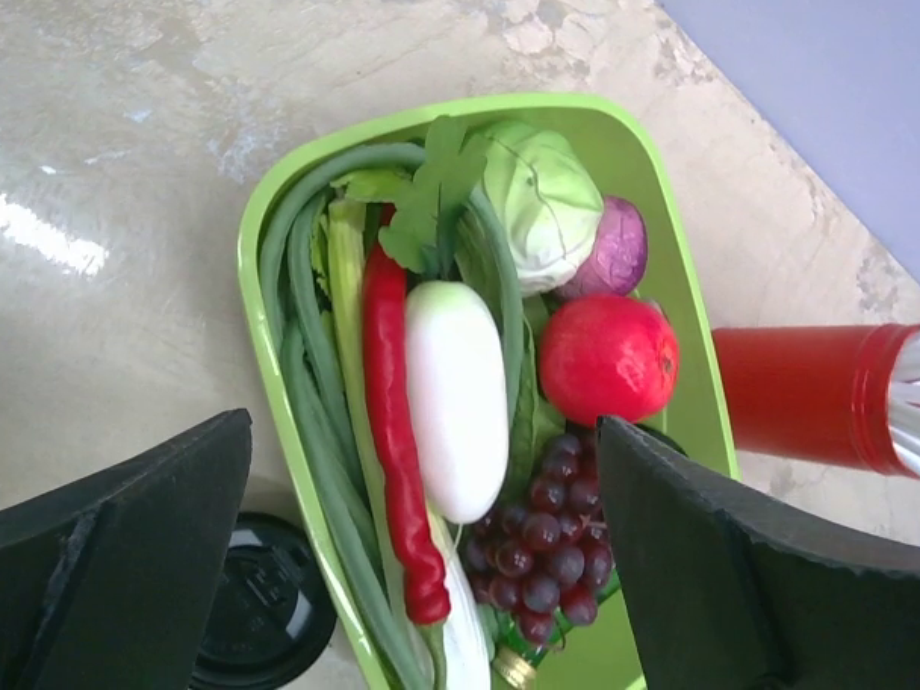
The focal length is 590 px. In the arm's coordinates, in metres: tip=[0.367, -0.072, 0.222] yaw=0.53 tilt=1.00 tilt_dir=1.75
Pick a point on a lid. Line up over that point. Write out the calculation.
Lid: pixel (270, 628)
Where the gripper would land: (287, 402)
Offset right in the picture: about 0.004 m
Offset up in the picture: about -0.122 m
Picture right, in the arm's axes = (cos(yaw), sin(yaw)) = (cos(0.53), sin(0.53)) = (0.863, 0.506)
Picture up, in the arm's axes = (-sin(yaw), cos(yaw)) = (-0.506, 0.863)
Move = offset right * picture right + offset up * picture up = 0.004 * (0.863, 0.506) + (-0.122) * (-0.506, 0.863) = (0.065, -0.103) m
Goal = tip + move = (0.367, -0.072) + (0.065, -0.103) = (0.432, -0.175) m
Distance to move = sqrt(0.065^2 + (-0.103)^2) = 0.122 m
Lined up before moving (within 0.02 m)? 0.122 >= 0.02, so no
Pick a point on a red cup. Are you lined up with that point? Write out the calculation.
Red cup: pixel (804, 386)
Where the gripper would land: (287, 402)
Offset right in the picture: about 0.348 m
Offset up in the picture: about 0.004 m
Picture right, in the arm's axes = (cos(yaw), sin(yaw)) = (cos(0.53), sin(0.53)) = (0.863, 0.506)
Picture up, in the arm's axes = (-sin(yaw), cos(yaw)) = (-0.506, 0.863)
Move = offset right * picture right + offset up * picture up = 0.348 * (0.863, 0.506) + 0.004 * (-0.506, 0.863) = (0.298, 0.180) m
Goal = tip + move = (0.367, -0.072) + (0.298, 0.180) = (0.665, 0.108) m
Distance to move = sqrt(0.298^2 + 0.180^2) = 0.348 m
Lined up (within 0.02 m)? 0.348 >= 0.02, so no
